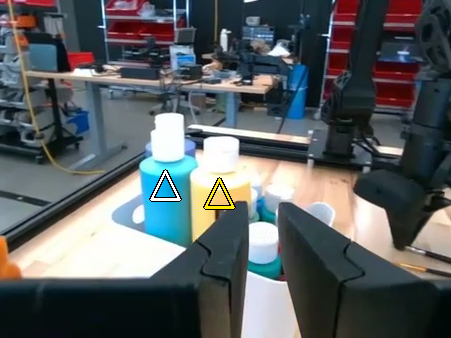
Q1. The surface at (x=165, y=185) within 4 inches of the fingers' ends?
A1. no

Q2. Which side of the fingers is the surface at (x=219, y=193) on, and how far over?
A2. left 0.9 inches

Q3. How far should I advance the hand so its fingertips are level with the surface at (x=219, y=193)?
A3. 4.7 inches

